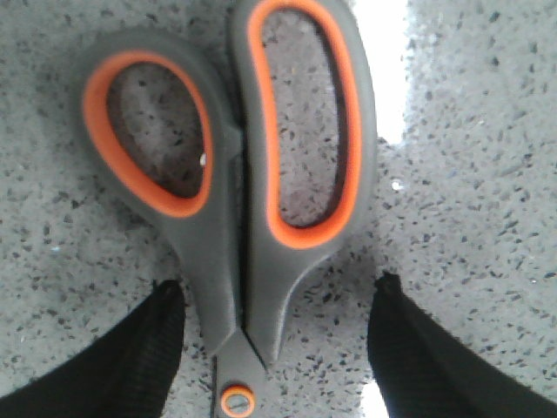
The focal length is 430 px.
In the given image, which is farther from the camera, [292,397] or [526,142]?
[292,397]

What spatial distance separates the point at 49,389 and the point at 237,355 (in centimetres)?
7.0

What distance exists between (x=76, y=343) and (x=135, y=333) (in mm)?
69

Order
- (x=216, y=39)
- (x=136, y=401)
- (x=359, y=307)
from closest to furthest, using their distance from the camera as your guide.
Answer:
(x=136, y=401), (x=216, y=39), (x=359, y=307)

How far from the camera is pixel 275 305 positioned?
12.3cm

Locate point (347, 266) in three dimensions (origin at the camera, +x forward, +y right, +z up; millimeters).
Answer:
(132, 21, -23)

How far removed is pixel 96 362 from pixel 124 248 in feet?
0.194

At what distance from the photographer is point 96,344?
82 millimetres

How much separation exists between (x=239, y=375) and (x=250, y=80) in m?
0.088

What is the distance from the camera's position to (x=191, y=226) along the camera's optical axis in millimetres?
117

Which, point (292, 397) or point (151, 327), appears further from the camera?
point (292, 397)

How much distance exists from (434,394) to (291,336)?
0.222ft

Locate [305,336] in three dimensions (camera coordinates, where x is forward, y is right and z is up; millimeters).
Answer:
(138, 9, -47)

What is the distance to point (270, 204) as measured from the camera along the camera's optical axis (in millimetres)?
116

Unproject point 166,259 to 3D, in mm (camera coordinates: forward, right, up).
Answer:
(132, -35, -21)

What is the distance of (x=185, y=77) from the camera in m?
0.107

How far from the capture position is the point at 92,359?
0.076 meters

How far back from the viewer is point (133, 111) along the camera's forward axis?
120 mm

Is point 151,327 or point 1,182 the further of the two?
point 1,182

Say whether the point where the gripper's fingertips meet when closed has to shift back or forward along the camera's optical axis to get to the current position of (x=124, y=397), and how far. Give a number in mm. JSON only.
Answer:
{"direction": "back", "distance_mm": 44}

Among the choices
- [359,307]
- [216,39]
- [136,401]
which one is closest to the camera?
[136,401]

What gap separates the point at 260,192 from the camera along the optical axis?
0.115 m

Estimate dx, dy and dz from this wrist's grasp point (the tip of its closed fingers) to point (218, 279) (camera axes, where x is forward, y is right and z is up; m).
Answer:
(0.005, -0.017, 0.008)

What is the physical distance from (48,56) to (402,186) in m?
0.104

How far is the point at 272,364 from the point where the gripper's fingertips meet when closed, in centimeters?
3.5

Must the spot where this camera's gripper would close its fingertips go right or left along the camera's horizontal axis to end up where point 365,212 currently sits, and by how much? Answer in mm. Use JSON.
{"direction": "right", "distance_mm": 23}

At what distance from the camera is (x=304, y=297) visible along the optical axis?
13.5 centimetres
